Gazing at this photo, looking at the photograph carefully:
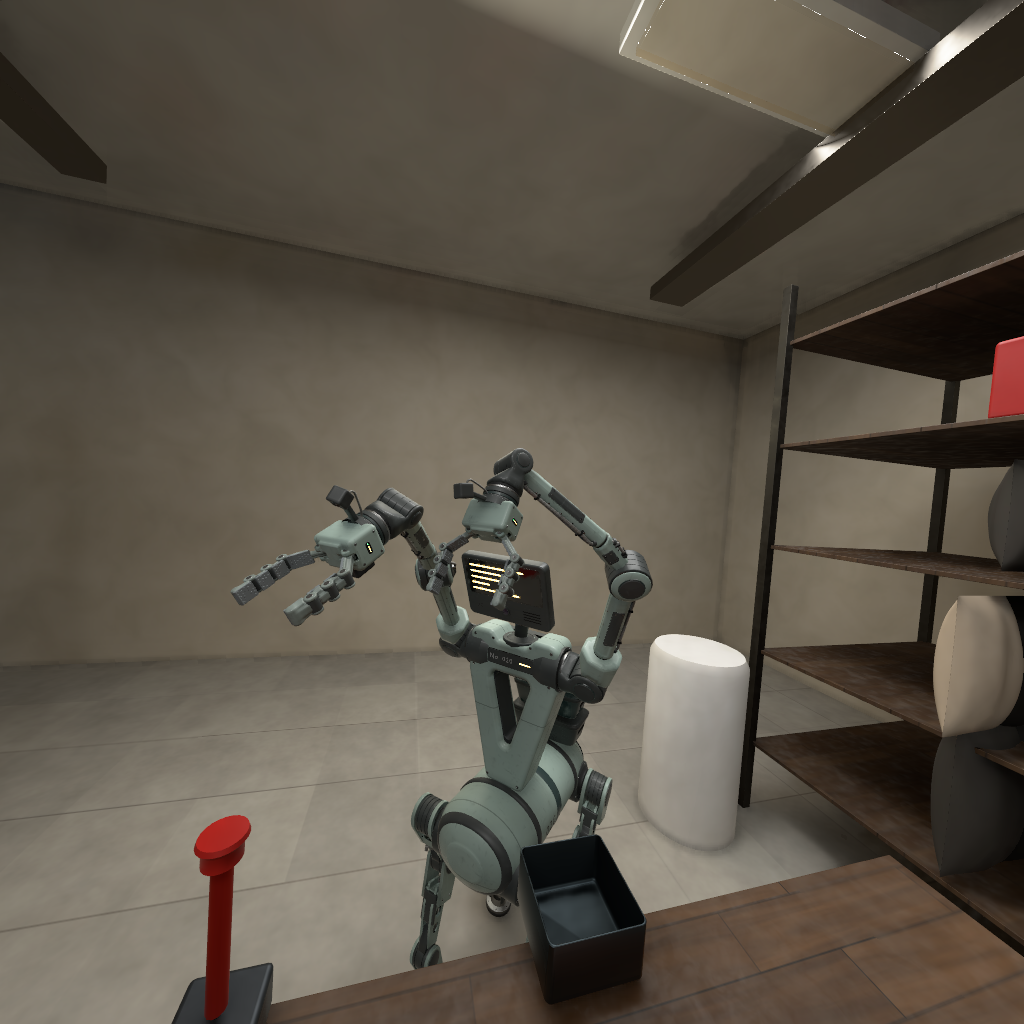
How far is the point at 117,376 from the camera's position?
2.921 m

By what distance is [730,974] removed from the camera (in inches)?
23.68

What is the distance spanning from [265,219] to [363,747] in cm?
374.7

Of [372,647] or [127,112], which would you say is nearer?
[127,112]

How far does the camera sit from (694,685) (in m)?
1.700

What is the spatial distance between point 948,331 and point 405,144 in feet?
9.328

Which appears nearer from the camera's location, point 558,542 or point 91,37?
point 91,37

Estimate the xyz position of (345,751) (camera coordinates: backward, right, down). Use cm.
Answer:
(-218.3, -94.3, 135.7)

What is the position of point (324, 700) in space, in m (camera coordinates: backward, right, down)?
(-2.684, -1.306, 1.313)

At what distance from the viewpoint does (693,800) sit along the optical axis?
170.5 centimetres

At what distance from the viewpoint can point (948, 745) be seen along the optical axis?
125.0cm

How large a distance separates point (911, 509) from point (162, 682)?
556.5cm

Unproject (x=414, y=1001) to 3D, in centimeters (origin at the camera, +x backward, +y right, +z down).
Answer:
(-54.4, -13.8, 69.2)

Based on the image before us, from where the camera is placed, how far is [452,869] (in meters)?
0.951

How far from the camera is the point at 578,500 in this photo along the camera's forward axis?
3.938 m

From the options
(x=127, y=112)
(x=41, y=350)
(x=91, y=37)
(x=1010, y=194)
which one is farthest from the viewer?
(x=41, y=350)

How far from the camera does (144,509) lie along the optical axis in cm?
301.0

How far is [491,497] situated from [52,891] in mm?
2224

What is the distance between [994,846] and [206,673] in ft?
13.793

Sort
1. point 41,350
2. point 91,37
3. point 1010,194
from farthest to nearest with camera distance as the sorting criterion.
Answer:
point 41,350, point 1010,194, point 91,37

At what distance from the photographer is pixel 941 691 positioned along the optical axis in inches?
48.22

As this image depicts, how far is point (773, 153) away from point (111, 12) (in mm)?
3163
